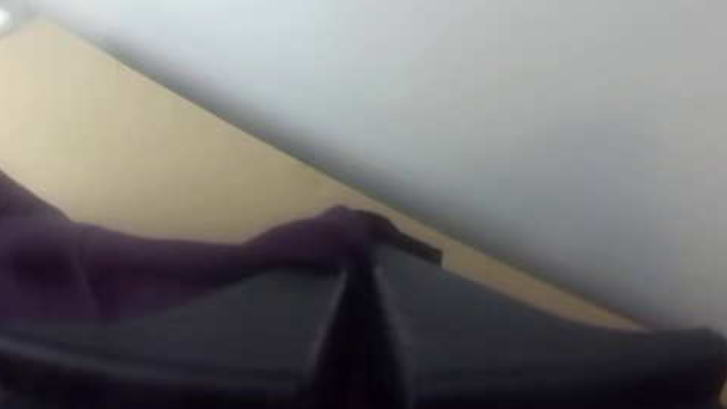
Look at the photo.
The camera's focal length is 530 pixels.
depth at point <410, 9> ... 20.3 inches
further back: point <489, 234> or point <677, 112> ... point <489, 234>
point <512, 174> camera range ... 22.1 inches
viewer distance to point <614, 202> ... 20.1 inches
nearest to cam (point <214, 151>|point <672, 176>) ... point <672, 176>
